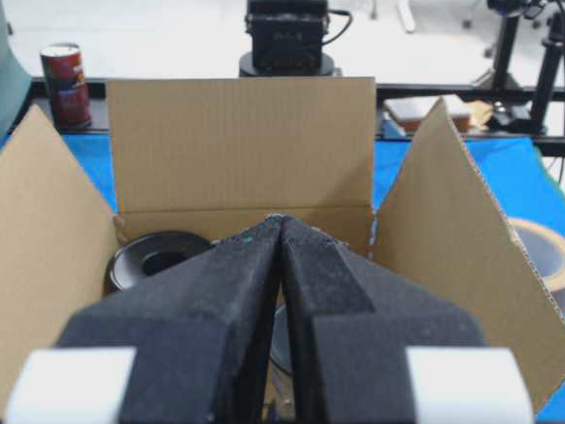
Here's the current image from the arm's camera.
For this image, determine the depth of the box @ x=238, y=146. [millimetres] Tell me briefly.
Around 426mm.
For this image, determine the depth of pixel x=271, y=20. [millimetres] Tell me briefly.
Around 565mm.
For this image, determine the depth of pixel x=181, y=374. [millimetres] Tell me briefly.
Around 65mm.
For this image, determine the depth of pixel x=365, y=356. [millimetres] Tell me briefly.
Around 68mm.
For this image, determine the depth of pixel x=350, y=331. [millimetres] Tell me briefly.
Around 71mm.
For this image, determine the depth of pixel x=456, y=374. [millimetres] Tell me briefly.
Around 65mm.
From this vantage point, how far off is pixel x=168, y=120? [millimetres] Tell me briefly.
413mm or so.
